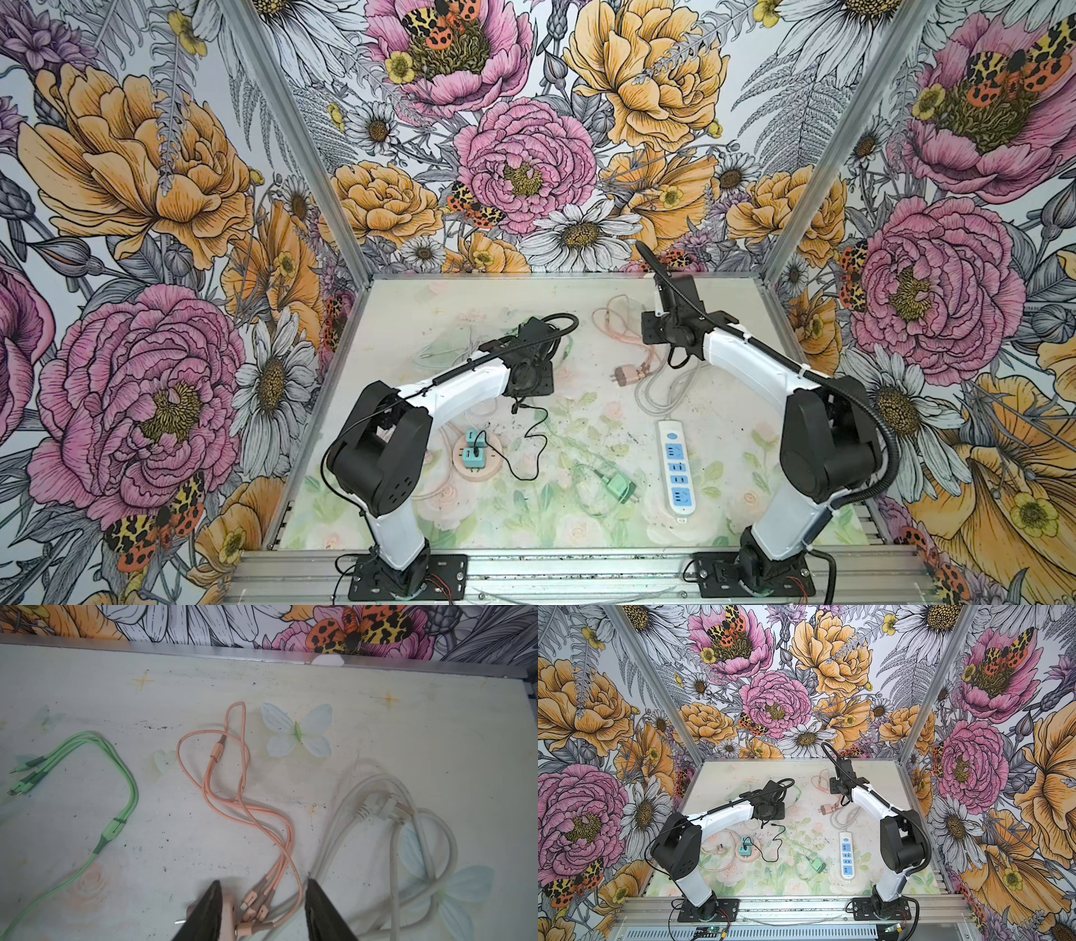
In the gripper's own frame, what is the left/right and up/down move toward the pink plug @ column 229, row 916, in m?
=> 0.034 to the left; 0.115 down
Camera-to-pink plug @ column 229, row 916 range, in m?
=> 0.194
